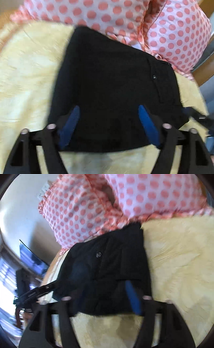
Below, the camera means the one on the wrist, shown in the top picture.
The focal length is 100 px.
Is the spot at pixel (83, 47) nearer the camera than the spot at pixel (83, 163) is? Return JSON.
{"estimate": false}
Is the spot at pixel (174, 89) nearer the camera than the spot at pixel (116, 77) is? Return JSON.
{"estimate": false}
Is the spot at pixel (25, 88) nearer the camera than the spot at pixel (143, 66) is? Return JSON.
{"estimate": true}
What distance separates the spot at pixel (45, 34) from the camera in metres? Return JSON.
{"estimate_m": 0.198}
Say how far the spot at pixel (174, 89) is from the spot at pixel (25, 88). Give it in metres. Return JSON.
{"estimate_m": 0.324}
